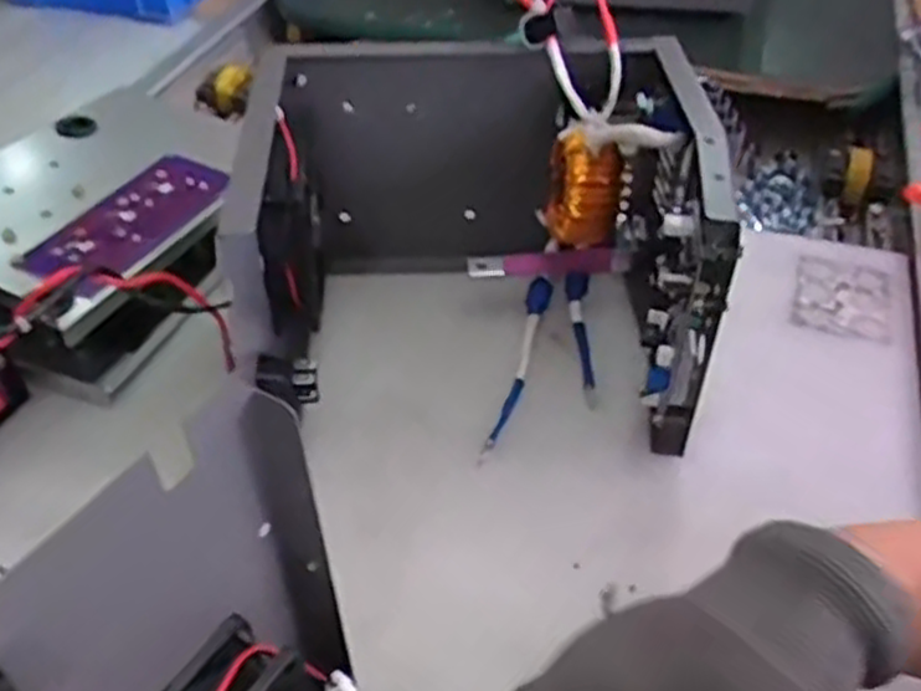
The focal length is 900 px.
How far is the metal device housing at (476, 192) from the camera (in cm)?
48.8
